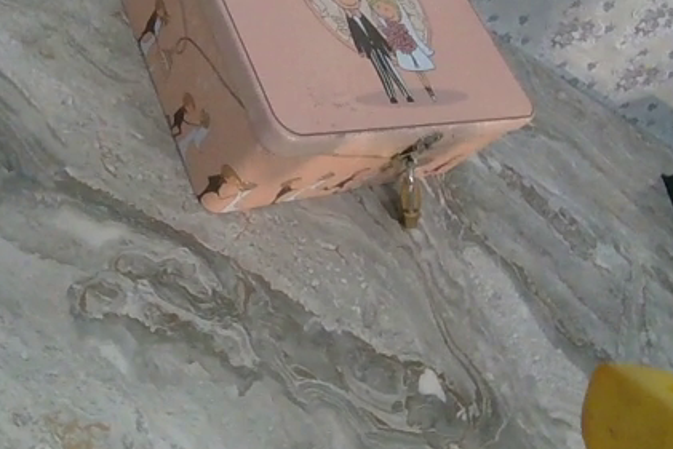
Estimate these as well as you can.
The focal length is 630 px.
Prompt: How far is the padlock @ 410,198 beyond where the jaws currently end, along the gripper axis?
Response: 29.7 centimeters

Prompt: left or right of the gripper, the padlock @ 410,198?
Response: right

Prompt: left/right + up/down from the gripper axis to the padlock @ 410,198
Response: right 9.6 centimeters / down 12.6 centimeters

